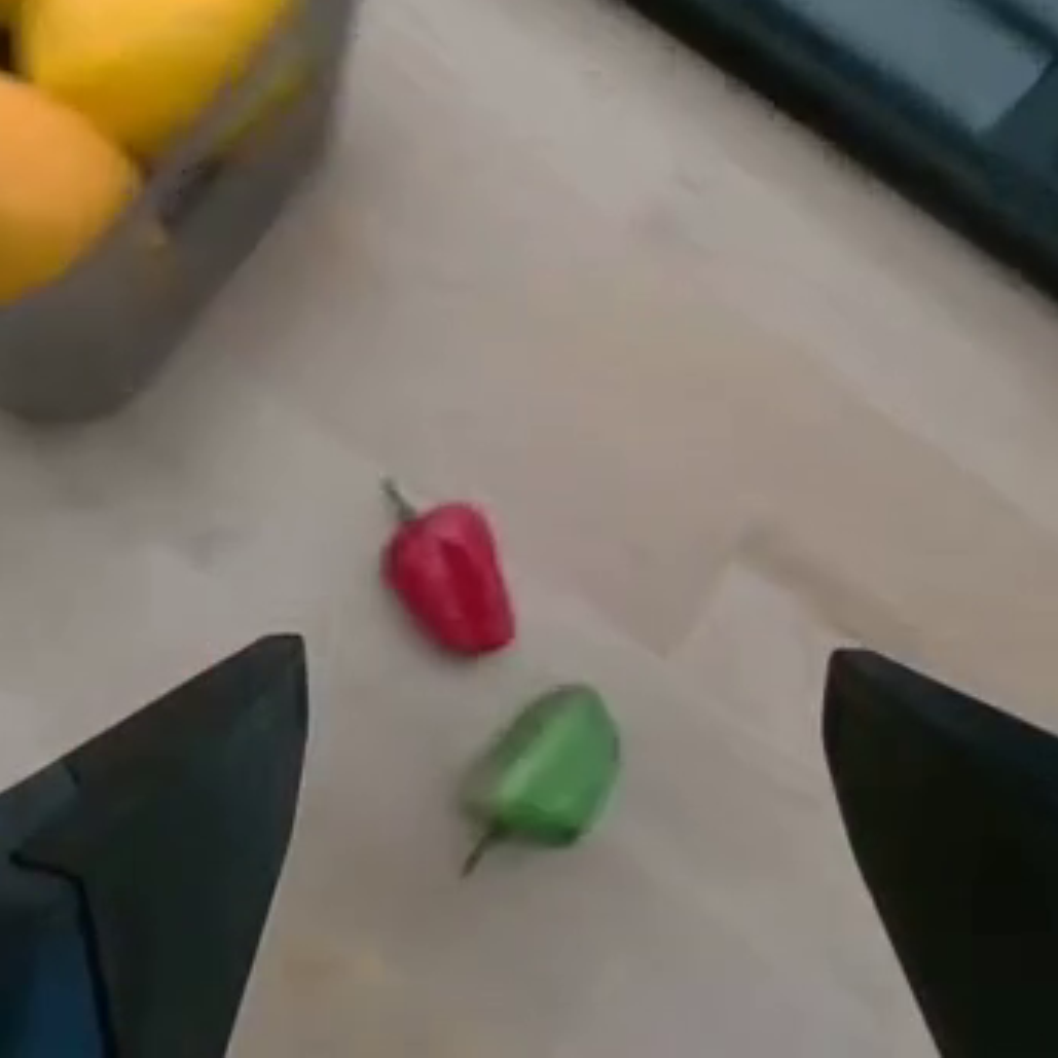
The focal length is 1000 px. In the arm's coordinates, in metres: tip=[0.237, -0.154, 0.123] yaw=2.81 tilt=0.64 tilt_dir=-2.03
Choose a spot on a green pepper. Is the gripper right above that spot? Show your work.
Green pepper: pixel (544, 766)
Going straight down, the gripper lands at: (469, 739)
Error right in the image ≈ 0.014 m
Error up in the image ≈ -0.007 m
Image right, in the arm's axes = (cos(yaw), sin(yaw)) = (cos(2.81), sin(2.81)) = (-0.946, 0.326)
Image up, in the arm's axes = (-sin(yaw), cos(yaw)) = (-0.326, -0.946)
Move = error right × image right + error up × image up = 0.014 × (-0.946, 0.326) + (-0.007) × (-0.326, -0.946) = (-0.011, 0.011) m
New position = tip + move = (0.237, -0.154) + (-0.011, 0.011) = (0.226, -0.143) m
Length of the move = √((-0.011)² + 0.011²) = 0.016 m
Lined up (within 0.02 m)? 0.016 < 0.02, so yes
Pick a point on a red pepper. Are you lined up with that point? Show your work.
Red pepper: pixel (451, 575)
Going straight down, the gripper lands at: (469, 739)
Error right in the image ≈ -0.007 m
Error up in the image ≈ 0.036 m
Image right, in the arm's axes = (cos(yaw), sin(yaw)) = (cos(2.81), sin(2.81)) = (-0.946, 0.326)
Image up, in the arm's axes = (-sin(yaw), cos(yaw)) = (-0.326, -0.946)
Move = error right × image right + error up × image up = -0.007 × (-0.946, 0.326) + 0.036 × (-0.326, -0.946) = (-0.005, -0.036) m
New position = tip + move = (0.237, -0.154) + (-0.005, -0.036) = (0.232, -0.190) m
Length of the move = √((-0.005)² + (-0.036)²) = 0.036 m
Lined up (within 0.02 m)? 0.036 ≥ 0.02, so no
